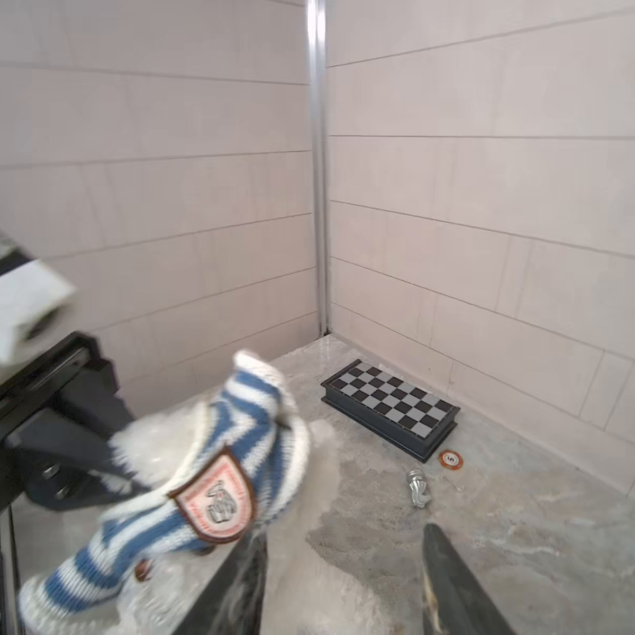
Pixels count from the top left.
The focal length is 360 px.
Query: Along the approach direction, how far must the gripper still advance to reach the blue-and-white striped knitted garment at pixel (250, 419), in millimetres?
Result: Roughly 84 millimetres.
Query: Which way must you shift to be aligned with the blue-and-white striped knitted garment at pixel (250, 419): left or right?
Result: Left.
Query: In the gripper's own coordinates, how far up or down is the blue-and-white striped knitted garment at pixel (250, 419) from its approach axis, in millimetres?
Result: 27 millimetres down.
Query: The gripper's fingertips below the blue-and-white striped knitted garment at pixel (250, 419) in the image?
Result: Yes.
